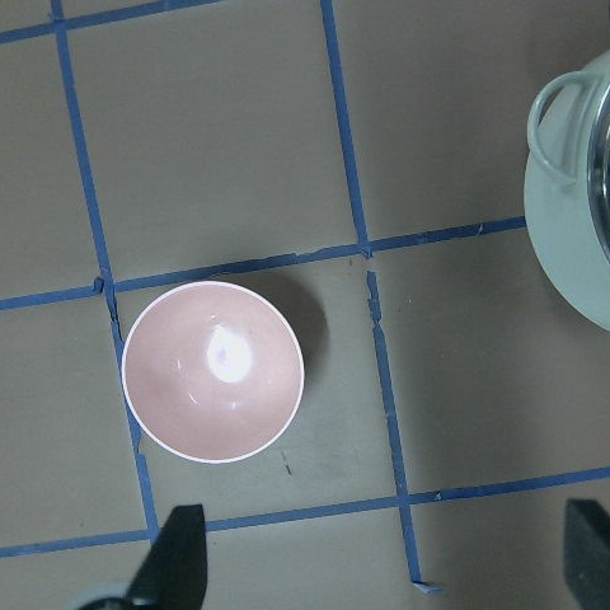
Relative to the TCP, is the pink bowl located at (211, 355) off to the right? No.
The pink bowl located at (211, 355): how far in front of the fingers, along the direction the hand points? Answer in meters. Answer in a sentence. The forward offset of the pink bowl located at (211, 355) from the gripper's fingertips along the approach axis is 0.376 meters.
